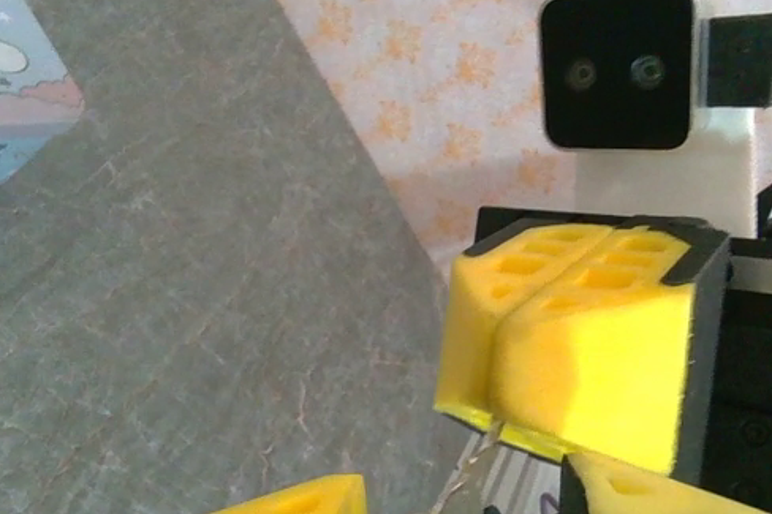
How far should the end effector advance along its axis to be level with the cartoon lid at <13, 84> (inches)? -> Around 9.0 inches.
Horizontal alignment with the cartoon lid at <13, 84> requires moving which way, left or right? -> Left.
